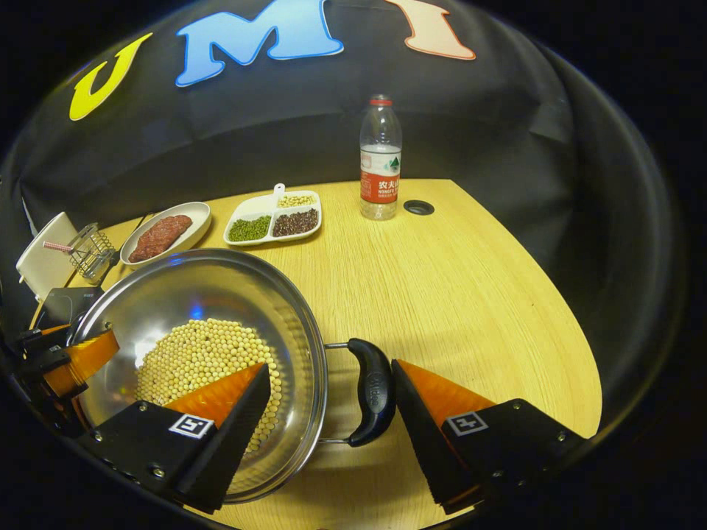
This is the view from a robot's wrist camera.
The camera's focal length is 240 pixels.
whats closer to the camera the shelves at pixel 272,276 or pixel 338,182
Not visible.

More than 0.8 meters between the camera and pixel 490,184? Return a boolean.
False

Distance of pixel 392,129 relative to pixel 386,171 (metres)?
0.070 meters.

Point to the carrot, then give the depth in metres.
Not in the image.

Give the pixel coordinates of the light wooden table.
458,287

